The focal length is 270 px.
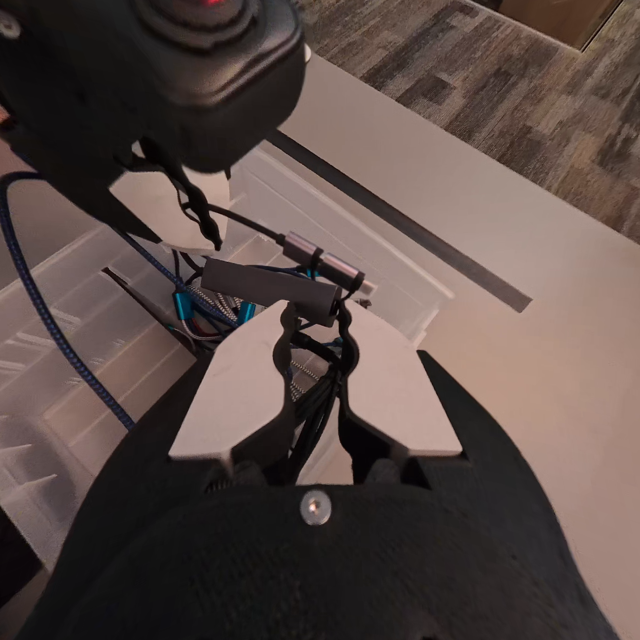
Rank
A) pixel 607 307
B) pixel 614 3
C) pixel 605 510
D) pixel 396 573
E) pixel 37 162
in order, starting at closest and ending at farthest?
pixel 396 573, pixel 37 162, pixel 605 510, pixel 607 307, pixel 614 3

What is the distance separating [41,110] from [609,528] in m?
0.448

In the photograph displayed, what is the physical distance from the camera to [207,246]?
0.628 feet

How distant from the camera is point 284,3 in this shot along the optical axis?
51 millimetres

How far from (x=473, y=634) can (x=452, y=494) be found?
0.021 metres

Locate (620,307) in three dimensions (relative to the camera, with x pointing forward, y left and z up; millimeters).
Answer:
(299, -334, 14)

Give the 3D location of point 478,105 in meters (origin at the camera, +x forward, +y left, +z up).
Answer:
(1.461, -0.864, 1.167)

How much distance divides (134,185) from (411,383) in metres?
0.154

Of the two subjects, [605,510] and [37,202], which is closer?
[605,510]

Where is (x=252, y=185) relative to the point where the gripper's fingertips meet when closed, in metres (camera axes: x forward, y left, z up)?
(0.098, 0.060, 0.115)

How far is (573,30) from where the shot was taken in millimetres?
1596

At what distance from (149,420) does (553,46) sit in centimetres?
278.3

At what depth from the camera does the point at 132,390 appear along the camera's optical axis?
0.802 ft

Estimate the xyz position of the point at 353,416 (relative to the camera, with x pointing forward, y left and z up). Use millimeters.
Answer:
(72, -9, -26)

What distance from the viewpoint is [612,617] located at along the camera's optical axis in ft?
0.698

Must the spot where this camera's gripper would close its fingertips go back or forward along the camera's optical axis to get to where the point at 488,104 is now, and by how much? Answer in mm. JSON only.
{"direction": "forward", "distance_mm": 1322}

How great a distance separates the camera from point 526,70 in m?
1.578

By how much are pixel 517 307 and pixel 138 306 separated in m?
0.382

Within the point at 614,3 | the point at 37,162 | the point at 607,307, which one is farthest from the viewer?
the point at 614,3

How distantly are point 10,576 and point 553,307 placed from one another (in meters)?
0.527

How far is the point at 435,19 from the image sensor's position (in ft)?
5.565

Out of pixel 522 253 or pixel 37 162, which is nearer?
pixel 37 162

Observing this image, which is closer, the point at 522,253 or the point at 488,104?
the point at 522,253

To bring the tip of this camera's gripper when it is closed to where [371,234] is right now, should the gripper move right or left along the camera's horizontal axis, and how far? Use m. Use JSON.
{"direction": "right", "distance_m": 0.038}

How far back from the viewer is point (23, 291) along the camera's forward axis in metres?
0.169

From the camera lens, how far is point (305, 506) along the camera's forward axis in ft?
0.169

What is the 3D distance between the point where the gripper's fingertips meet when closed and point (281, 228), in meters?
0.147
